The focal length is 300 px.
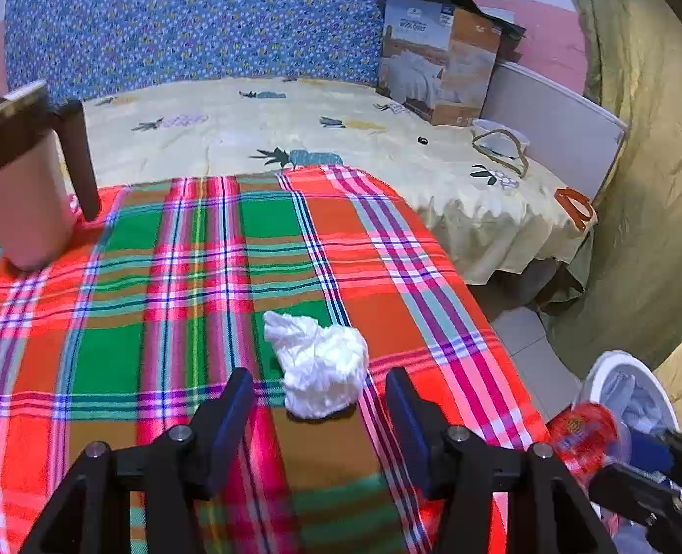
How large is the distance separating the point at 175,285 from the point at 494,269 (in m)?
0.650

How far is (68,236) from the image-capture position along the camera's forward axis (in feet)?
0.557

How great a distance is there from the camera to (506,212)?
1.799 ft

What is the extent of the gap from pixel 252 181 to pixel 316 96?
2.863ft

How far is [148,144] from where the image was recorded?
0.490 meters

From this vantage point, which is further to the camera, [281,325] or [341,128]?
[341,128]

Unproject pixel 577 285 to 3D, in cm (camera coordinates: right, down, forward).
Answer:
(82.8, 1.4, 82.2)

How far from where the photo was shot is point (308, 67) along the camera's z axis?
3.497 ft

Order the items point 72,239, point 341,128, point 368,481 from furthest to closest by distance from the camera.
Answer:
point 341,128 > point 72,239 > point 368,481

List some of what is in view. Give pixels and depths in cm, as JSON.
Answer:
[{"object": "soft tissue", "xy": [319, 362], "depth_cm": 11.2}, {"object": "table", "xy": [124, 326], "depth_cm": 13.7}]

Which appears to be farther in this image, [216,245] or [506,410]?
[216,245]

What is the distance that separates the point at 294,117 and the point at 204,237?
63.6cm

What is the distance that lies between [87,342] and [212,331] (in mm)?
78

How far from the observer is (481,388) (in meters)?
0.154

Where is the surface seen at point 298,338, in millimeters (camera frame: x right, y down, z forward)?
(-17, 25, 120)

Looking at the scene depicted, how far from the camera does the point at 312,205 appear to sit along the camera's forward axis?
0.816ft

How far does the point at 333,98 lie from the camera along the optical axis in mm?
958

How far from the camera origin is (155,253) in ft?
0.584
